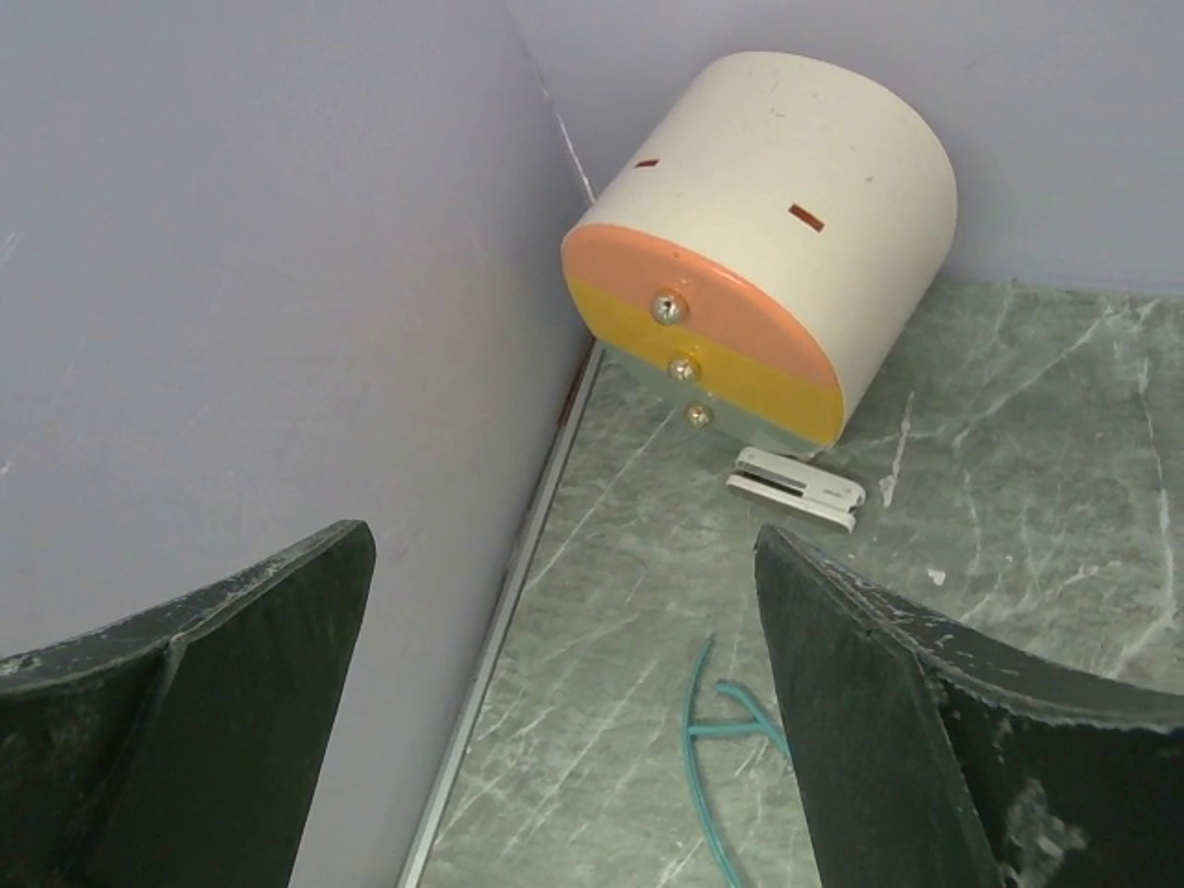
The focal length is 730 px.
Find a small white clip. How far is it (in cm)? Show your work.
Pixel: (766, 476)
Edges: (735, 464), (857, 507)
Apparent size = √((857 - 735)² + (507 - 464)²) = 129 px
Actual size ≈ 10.2 cm
Distance = focal length × actual size / apparent size = 730 × 10.2 / 129 = 57.7 cm
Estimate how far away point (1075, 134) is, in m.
0.483
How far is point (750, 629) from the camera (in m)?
0.574
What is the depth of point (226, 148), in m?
0.338
